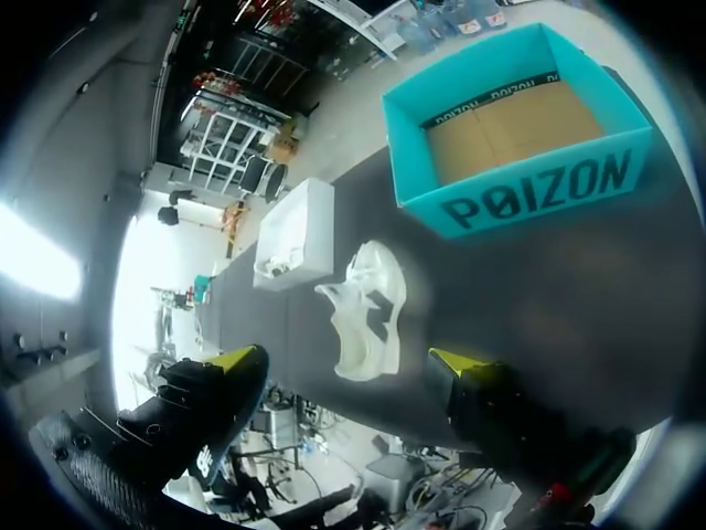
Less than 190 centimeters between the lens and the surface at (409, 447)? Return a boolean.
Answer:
True
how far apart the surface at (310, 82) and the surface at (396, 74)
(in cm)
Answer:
Approx. 290.3 centimeters.
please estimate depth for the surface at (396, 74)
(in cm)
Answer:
Approx. 176.4 centimeters.
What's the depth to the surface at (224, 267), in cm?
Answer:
Approx. 444.7 centimeters.
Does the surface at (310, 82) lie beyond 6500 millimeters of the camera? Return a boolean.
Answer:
False
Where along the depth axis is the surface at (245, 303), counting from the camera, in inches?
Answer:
Approx. 48.2 inches.
